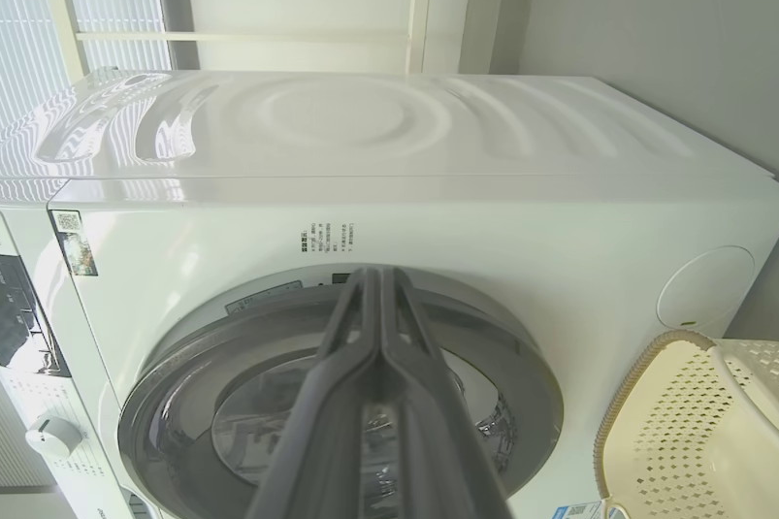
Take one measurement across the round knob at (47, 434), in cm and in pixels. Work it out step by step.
Real size: about 5.3 cm
Edge pixels: (31, 425), (73, 449)
Apparent size = sqrt((73 - 31)^2 + (449 - 425)^2) = 48 px
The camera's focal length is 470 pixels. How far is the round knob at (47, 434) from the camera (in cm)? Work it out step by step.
Distance = focal length * real size / apparent size = 470 * 5.3 / 48 = 51.9 cm
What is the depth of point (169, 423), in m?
0.480
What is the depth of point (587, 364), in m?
0.540
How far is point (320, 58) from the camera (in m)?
1.320
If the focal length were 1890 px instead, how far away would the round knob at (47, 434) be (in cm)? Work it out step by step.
Distance = focal length * real size / apparent size = 1890 * 5.3 / 48 = 208.7 cm
